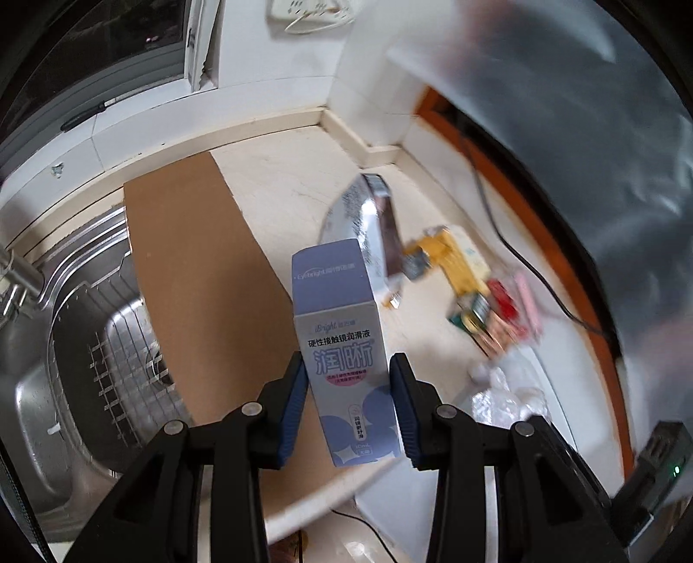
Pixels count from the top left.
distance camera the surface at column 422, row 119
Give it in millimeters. The distance from the camera to the surface at column 422, row 119 is 382 millimeters.
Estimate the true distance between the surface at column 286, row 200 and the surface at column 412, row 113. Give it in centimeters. The surface at column 286, row 200 and the surface at column 412, row 113 sit about 27.2 centimeters from each other.
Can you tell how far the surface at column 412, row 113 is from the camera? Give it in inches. In camera coordinates, the surface at column 412, row 113 has a depth of 15.0 inches.
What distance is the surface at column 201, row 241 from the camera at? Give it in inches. In this image, the depth of the surface at column 201, row 241 is roughly 11.9 inches.
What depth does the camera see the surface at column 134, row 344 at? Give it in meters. The surface at column 134, row 344 is at a depth of 0.329 meters.
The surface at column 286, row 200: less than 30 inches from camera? yes
